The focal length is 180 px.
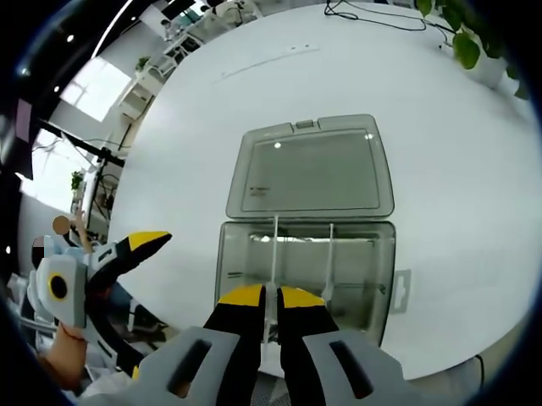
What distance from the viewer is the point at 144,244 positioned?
14.0 cm

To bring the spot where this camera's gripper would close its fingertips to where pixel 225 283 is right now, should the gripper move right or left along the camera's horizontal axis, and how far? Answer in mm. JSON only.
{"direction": "left", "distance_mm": 52}

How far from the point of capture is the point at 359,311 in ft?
0.459

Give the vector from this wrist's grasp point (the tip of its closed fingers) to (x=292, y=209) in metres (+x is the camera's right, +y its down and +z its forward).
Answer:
(0.016, -0.060, 0.046)

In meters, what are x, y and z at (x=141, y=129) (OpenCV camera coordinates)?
(-0.535, -0.319, 0.546)

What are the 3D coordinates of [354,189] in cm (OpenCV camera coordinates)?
(7.7, -1.7, 15.4)

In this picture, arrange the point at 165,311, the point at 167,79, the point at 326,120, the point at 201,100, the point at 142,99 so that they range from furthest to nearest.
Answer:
1. the point at 142,99
2. the point at 167,79
3. the point at 201,100
4. the point at 165,311
5. the point at 326,120

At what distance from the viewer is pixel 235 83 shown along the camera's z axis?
13.04 inches

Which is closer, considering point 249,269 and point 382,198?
point 382,198

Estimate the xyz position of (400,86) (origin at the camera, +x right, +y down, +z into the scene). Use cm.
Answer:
(20.0, -18.7, 17.4)

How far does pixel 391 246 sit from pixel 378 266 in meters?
0.044

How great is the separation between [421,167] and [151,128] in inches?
28.46

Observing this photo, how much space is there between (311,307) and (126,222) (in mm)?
527

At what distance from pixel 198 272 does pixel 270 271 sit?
115mm

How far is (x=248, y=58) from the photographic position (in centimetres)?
35.3

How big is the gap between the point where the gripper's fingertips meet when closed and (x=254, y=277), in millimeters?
77

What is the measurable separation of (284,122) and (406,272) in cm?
23.6

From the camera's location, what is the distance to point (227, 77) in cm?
35.7

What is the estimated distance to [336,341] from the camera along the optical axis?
55 mm

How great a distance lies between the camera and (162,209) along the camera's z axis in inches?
12.20

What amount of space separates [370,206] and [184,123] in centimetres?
42.8

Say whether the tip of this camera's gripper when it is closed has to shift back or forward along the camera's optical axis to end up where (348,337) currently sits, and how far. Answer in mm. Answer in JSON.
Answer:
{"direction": "back", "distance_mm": 71}

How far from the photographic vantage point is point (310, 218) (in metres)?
0.149

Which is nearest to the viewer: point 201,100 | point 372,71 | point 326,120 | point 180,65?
point 326,120

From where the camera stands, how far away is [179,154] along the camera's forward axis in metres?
0.331

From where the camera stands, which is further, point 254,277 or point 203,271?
point 203,271
